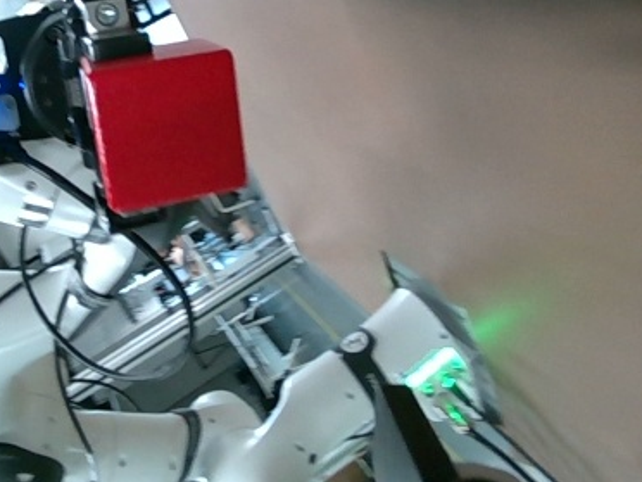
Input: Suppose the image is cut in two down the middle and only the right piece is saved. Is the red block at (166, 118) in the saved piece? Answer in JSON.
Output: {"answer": "no"}
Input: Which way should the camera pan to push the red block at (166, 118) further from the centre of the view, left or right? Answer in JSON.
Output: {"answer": "right"}
